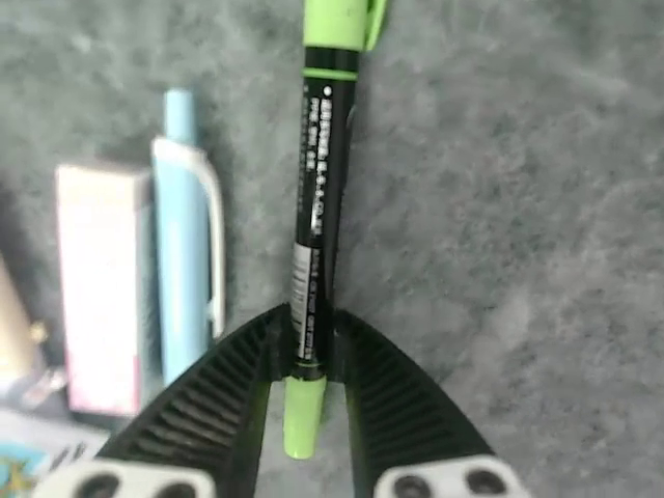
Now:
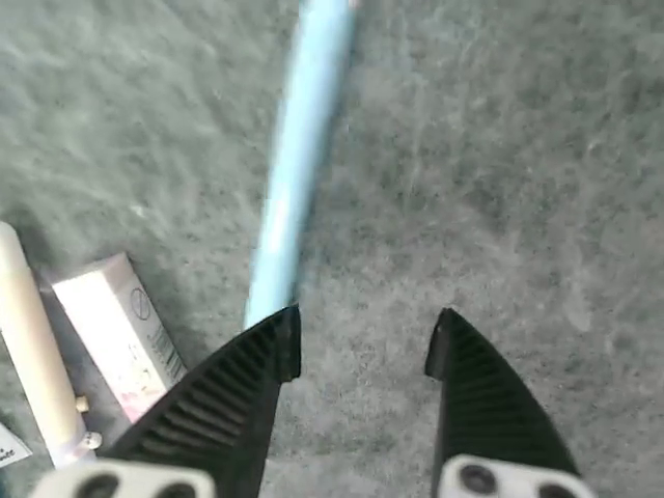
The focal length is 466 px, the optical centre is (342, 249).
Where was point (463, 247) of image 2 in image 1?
[537, 83]
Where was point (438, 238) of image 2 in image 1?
[502, 70]
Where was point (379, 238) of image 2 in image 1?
[419, 75]
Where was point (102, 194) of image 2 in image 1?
[37, 28]
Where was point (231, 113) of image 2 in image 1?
out of view
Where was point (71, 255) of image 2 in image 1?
[5, 124]
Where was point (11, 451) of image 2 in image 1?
out of view
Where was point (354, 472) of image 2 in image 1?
hidden
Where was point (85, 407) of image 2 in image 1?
[42, 335]
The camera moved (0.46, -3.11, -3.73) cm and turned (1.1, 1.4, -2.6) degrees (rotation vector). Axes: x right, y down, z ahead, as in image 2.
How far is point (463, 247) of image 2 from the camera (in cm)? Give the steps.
Match in image 1: (537, 83)
Lens distortion: small
With the camera's turn undone = (537, 83) rotated by (-1.1, -1.4, 2.6) degrees = (530, 103)
Shift in y = 103 - 247 = -144 px
Pixels from centre = 103 - 249 = -146 px
Depth = (focal length * move down - pixels from centre * move ahead) / shift = (466 * (-3.11) - (-146) * (-3.73)) / (-144) = (-1449.26 - 544.58) / (-144) = -1993.84 / (-144) = 13.8 cm
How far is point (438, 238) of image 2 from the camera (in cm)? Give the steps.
Match in image 1: (502, 70)
Lens distortion: small
With the camera's turn undone = (502, 70) rotated by (-1.1, -1.4, 2.6) degrees = (496, 89)
Shift in y = 89 - 238 = -149 px
Pixels from centre = 89 - 249 = -160 px
Depth = (focal length * move down - pixels from centre * move ahead) / shift = (466 * (-3.11) - (-160) * (-3.73)) / (-149) = (-1449.26 - 596.8) / (-149) = -2046.06 / (-149) = 13.7 cm
